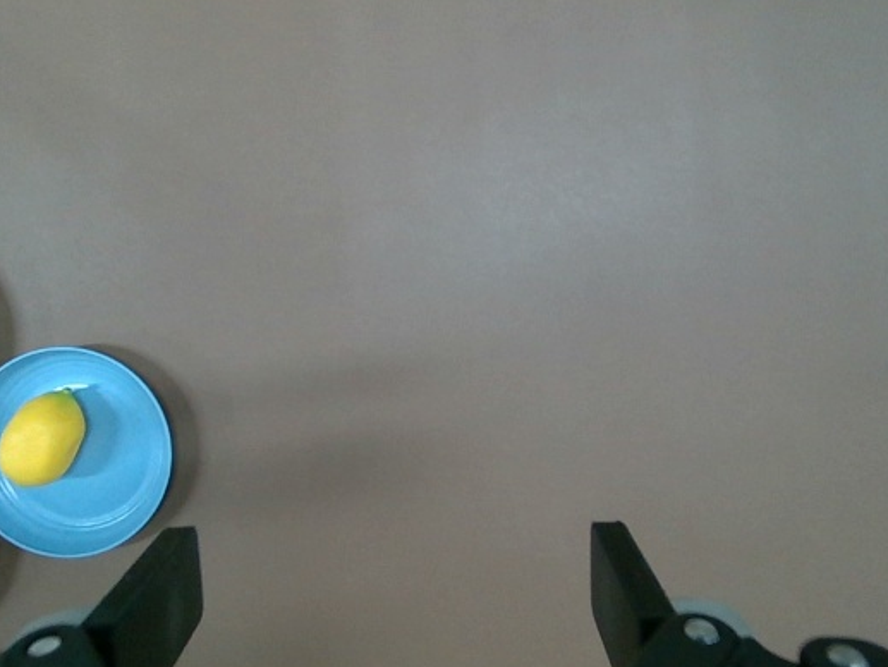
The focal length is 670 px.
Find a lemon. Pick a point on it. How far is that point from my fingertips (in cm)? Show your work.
Where the fingertips would meet: pixel (398, 532), depth ≈ 16.4 cm
Lemon: pixel (42, 440), depth ≈ 58.0 cm
Forward = object depth - fingertip depth = 58.0 - 16.4 = 41.6 cm
Right of the fingertips ≈ -34.1 cm
Down from the fingertips ≈ 7.3 cm
Straight-line distance = √(forward² + right² + down²) = √(41.6² + (-34.1)² + 7.3²) = 54.3 cm
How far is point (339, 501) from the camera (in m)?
0.639
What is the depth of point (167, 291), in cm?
63.2
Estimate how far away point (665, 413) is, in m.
0.634
